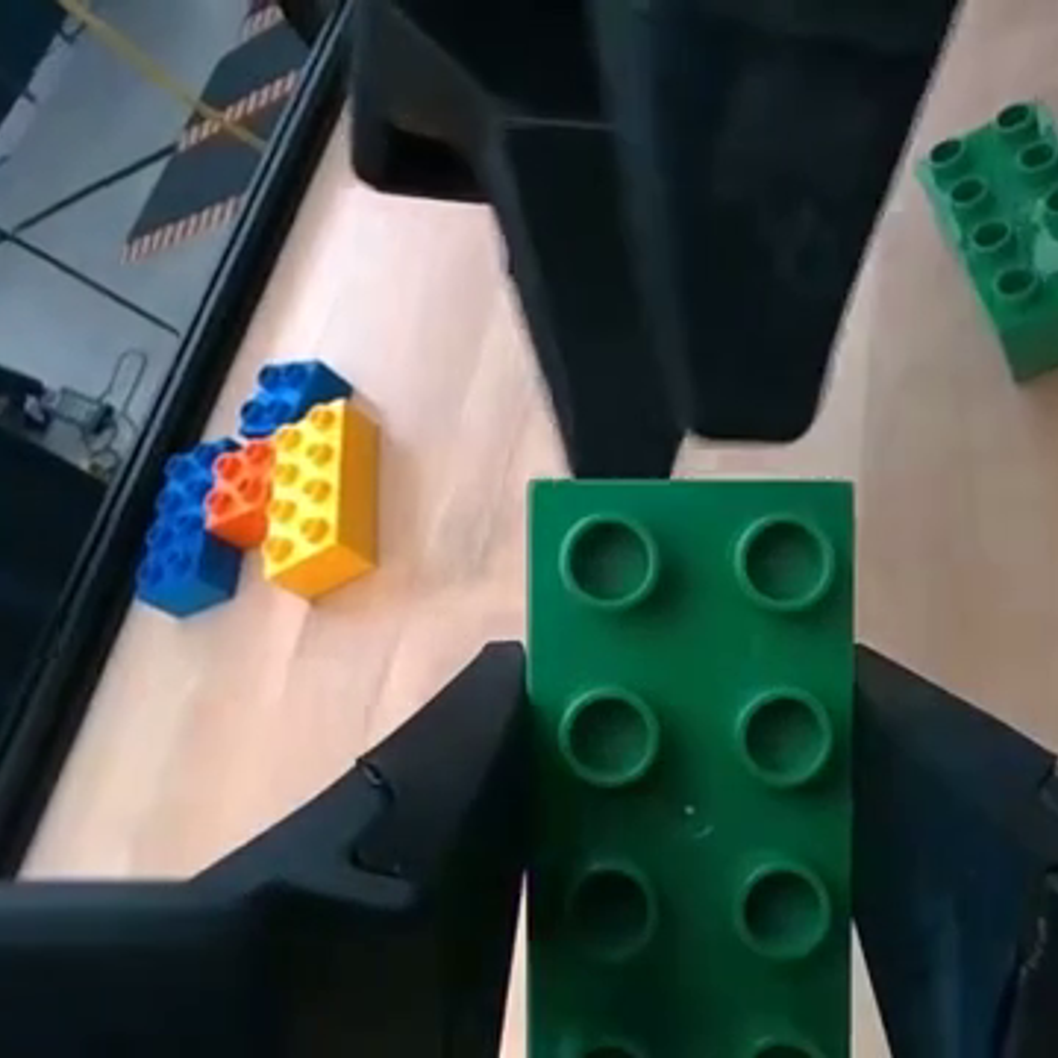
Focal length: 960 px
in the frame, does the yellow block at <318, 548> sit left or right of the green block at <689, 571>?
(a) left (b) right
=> a
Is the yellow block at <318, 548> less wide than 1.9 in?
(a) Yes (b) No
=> a
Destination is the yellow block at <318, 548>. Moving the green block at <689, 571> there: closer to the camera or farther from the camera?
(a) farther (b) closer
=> a
